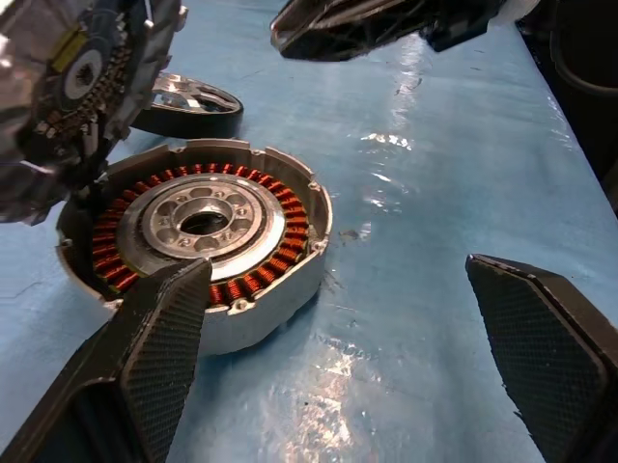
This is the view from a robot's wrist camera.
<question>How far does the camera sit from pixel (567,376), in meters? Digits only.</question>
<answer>0.064</answer>
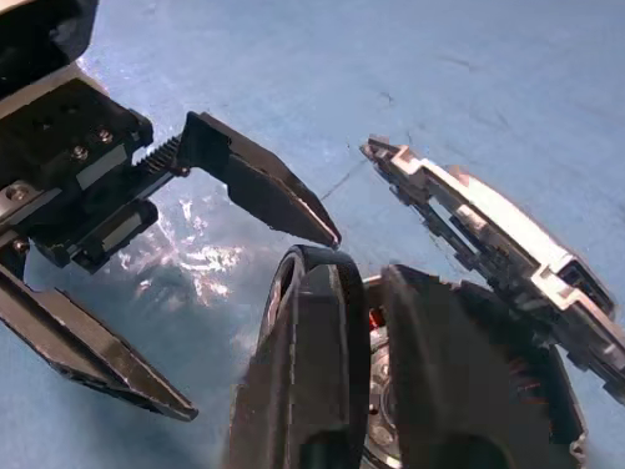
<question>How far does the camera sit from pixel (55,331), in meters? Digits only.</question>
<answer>0.133</answer>
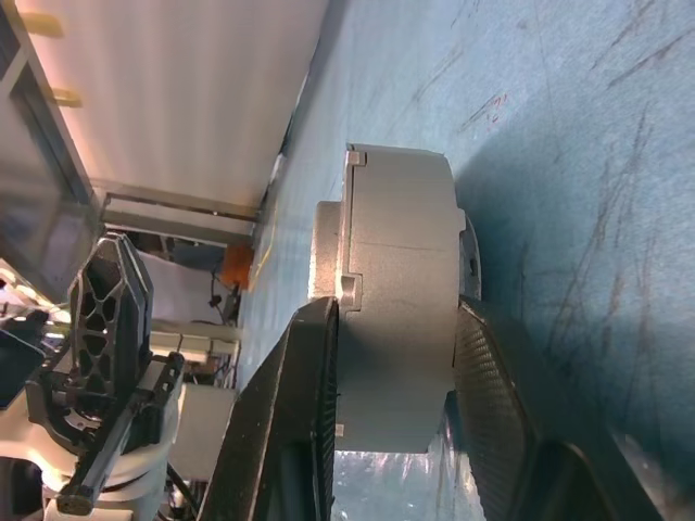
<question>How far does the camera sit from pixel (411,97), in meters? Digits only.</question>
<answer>0.227</answer>
